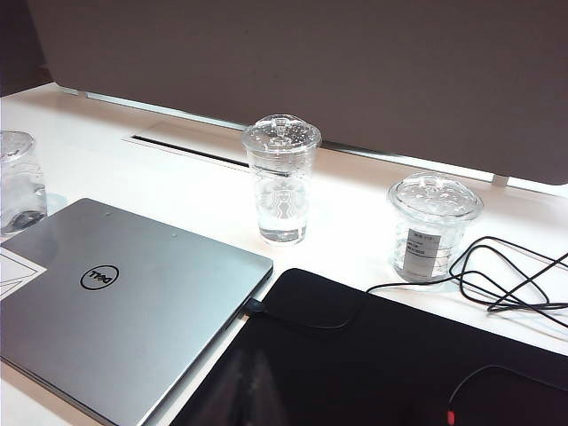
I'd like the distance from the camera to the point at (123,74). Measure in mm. Estimated at 957 millimetres.
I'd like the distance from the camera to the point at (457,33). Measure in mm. Estimated at 583 millimetres.
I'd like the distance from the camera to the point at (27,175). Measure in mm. Estimated at 547 millimetres.
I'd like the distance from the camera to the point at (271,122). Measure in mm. Estimated at 500 millimetres.
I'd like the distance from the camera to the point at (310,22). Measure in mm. Estimated at 677 millimetres.
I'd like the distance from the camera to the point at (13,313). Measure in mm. Estimated at 416 millimetres.
